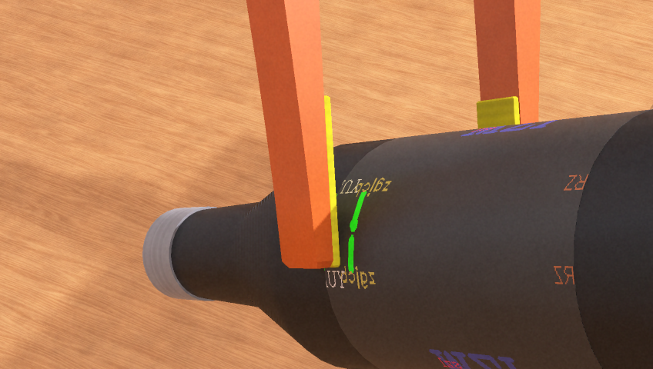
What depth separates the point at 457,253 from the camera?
23.5cm

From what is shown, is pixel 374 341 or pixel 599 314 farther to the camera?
pixel 374 341

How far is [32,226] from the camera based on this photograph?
5.076 ft

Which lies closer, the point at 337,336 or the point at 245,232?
the point at 337,336

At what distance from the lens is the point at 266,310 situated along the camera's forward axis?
308 millimetres

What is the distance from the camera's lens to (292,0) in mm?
259

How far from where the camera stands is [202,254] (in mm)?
342

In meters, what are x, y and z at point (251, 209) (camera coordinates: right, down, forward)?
(-0.021, 0.007, 0.327)

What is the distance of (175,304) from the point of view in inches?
55.93

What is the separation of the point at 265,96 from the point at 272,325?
113.4cm

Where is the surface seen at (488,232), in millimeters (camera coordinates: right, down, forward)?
(32, 9, 229)

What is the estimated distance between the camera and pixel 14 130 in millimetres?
1726

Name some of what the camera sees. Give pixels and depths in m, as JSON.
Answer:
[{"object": "bottle", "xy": [451, 251], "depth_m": 0.236}]

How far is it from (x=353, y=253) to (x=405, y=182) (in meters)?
0.020

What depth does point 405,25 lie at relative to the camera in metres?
1.929

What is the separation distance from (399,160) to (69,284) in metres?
1.244

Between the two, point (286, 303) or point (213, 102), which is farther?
point (213, 102)

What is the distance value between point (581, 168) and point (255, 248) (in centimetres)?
11.0
